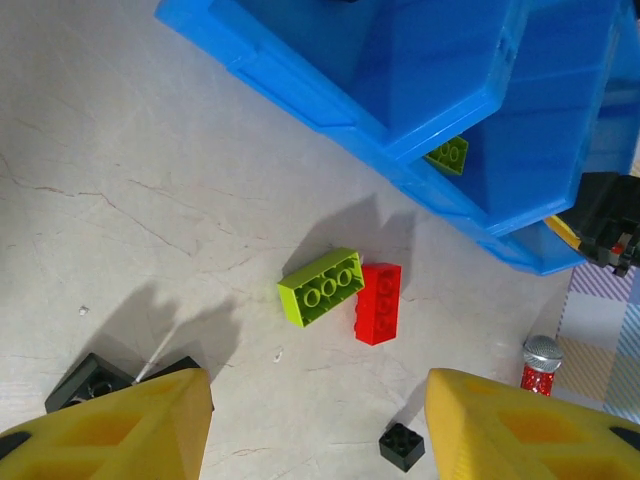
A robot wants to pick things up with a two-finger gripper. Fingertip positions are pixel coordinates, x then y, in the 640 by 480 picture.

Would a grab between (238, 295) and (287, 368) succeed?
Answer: No

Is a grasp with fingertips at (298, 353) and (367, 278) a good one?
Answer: No

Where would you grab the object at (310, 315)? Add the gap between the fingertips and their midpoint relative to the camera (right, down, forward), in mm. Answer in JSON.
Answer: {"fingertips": [[299, 241], [337, 313]], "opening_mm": 74, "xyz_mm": [4, 29, 297]}

